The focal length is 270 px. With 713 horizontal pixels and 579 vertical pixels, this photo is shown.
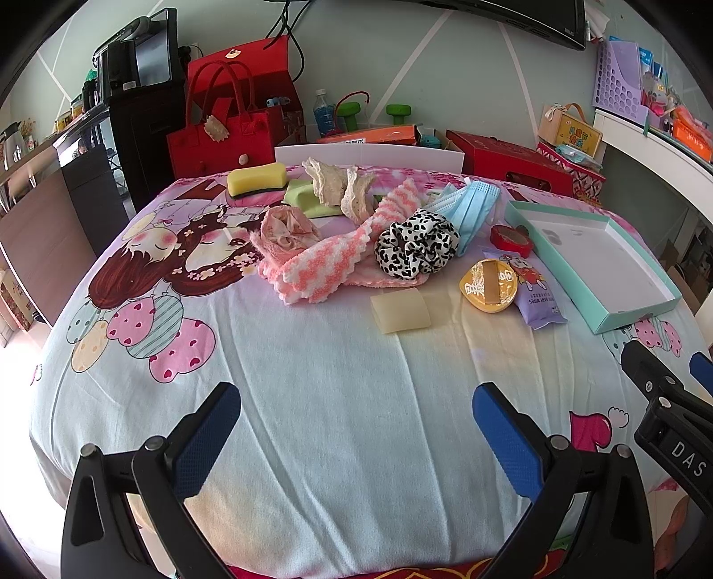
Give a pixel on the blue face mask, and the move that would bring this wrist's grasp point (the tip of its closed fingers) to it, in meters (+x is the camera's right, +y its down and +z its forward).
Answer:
[473, 209], offset (0.122, -0.134, 0.122)

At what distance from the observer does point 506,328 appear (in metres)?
0.21

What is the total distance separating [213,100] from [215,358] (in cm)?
66.5

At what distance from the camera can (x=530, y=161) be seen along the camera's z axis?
1.705ft

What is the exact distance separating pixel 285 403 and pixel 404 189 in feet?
0.79

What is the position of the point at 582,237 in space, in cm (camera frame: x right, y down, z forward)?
(37.7, -11.5, 32.8)

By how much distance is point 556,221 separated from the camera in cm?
35.2

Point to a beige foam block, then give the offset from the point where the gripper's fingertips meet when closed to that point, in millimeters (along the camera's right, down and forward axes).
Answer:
[401,310], offset (35, -32, 74)

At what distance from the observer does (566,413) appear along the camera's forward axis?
148 mm

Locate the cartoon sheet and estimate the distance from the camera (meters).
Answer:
(339, 392), 0.171 meters

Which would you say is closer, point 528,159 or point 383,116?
point 528,159

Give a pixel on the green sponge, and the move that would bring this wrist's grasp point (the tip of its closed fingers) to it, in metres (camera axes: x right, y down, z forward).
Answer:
(308, 198), offset (-0.058, -0.166, 0.183)

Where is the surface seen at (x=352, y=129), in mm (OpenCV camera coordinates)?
(-8, -511, 672)

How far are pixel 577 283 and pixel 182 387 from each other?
0.38 meters

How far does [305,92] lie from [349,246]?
2.393 feet

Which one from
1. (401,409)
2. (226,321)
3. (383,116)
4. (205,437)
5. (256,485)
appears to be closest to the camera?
(205,437)

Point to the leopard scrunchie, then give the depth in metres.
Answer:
[417, 247], 0.226 metres

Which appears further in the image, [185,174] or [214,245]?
[185,174]

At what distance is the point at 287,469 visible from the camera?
13.5 centimetres

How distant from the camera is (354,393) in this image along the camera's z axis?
171mm

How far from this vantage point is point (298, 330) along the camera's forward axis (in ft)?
0.67

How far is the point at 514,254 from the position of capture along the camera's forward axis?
262 mm
